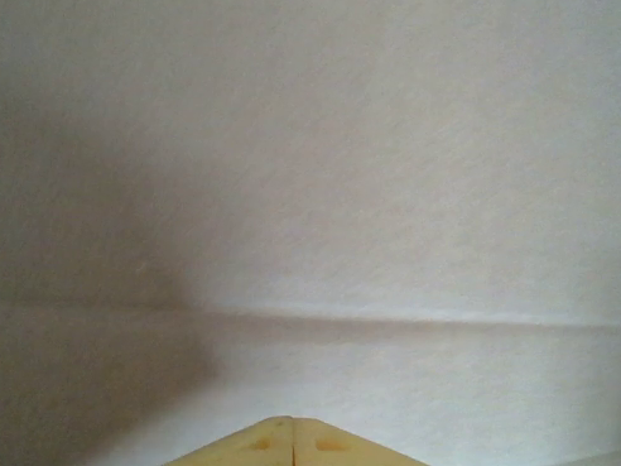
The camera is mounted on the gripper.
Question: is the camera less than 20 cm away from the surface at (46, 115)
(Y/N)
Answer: Y

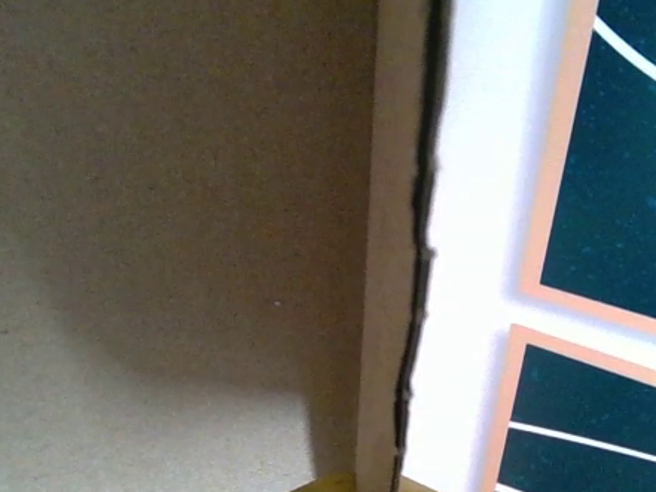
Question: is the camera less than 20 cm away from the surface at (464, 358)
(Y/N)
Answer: N

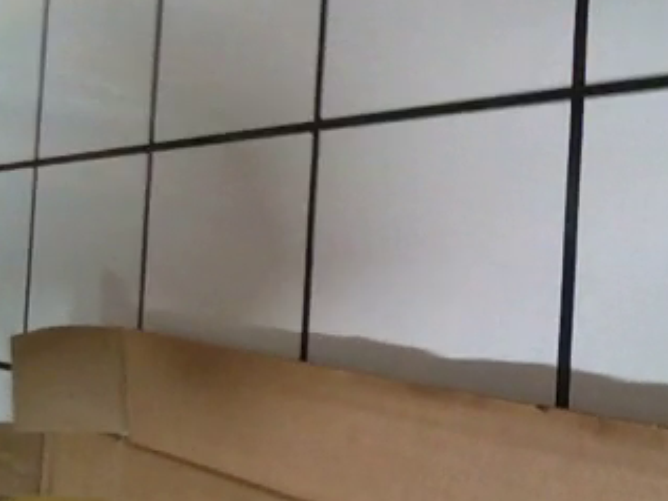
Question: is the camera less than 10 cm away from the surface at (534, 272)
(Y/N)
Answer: N

